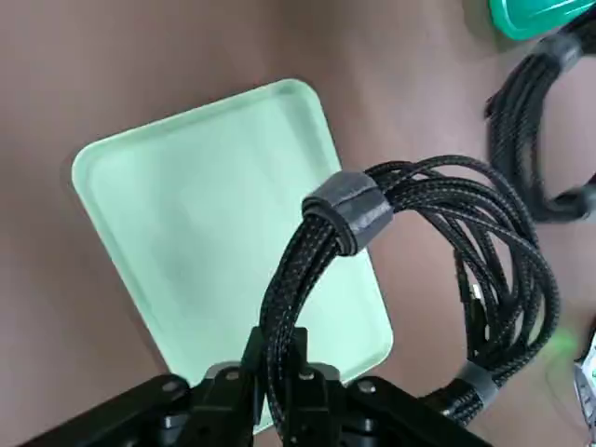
Which is further into the scene, the spot at pixel (x=471, y=309) or the spot at pixel (x=305, y=275)? Answer in JSON. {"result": "spot at pixel (x=471, y=309)"}
How much distance lies between the spot at pixel (x=495, y=184) and the spot at pixel (x=119, y=349), point to point? [centimetres] Answer in JSON. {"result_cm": 38.9}
Tell me if the spot at pixel (x=495, y=184) is farther away than the spot at pixel (x=580, y=94). Answer in JSON. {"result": false}
Determine whether the spot at pixel (x=347, y=175) or the spot at pixel (x=119, y=349) is closer to the camera. Answer in JSON. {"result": "spot at pixel (x=347, y=175)"}
Estimate depth: the spot at pixel (x=31, y=95). [centimetres] Answer in JSON. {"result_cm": 32.6}
Q: distance between the spot at pixel (x=31, y=95) and the spot at pixel (x=580, y=94)? [centimetres] Answer in JSON. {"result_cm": 70.0}
Say how far the spot at pixel (x=347, y=175) is from the spot at pixel (x=305, y=275). [centimetres] Answer in JSON. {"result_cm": 4.7}
